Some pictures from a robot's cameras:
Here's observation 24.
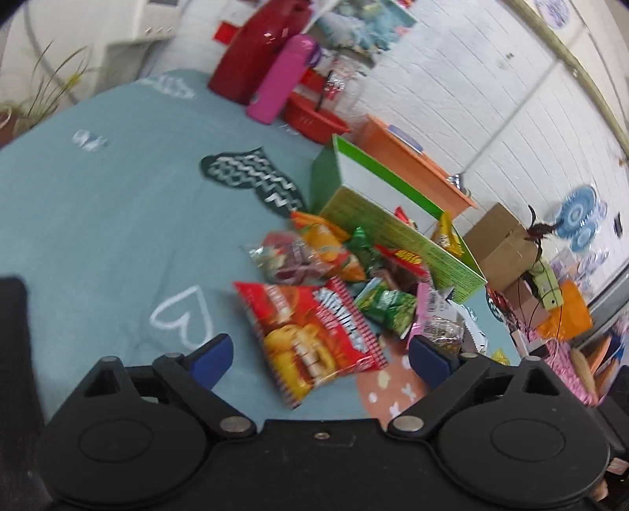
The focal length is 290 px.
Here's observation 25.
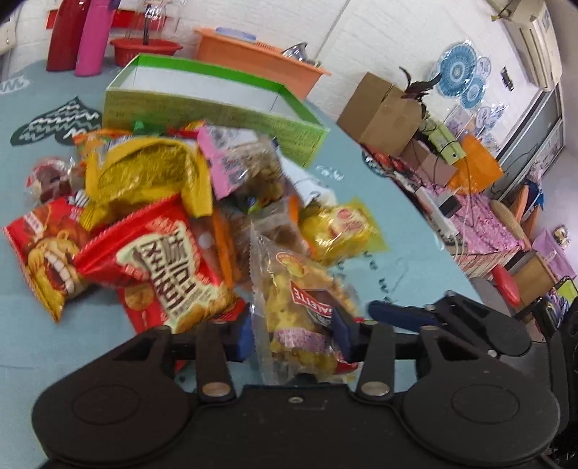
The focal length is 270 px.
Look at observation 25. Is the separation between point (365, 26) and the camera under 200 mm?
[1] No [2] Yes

[1]

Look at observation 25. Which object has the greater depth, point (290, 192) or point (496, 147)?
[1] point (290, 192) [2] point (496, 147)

[2]

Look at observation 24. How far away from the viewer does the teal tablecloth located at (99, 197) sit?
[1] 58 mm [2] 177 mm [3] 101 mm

[2]

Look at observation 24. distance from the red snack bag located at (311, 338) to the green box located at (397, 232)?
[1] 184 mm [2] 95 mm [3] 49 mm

[1]

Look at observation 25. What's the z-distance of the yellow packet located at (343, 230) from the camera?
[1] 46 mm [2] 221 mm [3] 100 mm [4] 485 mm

[2]

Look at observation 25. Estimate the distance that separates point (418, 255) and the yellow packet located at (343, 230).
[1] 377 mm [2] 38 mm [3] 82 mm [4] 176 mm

[4]

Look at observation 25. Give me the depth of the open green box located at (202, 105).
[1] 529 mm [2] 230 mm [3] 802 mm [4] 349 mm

[2]

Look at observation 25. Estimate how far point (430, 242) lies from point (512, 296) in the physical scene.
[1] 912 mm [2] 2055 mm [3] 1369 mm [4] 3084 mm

[3]

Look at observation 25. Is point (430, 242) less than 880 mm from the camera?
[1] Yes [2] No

[1]

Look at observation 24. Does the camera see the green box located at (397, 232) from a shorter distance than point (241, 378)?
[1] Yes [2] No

[2]

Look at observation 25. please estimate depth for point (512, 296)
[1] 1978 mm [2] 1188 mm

[2]

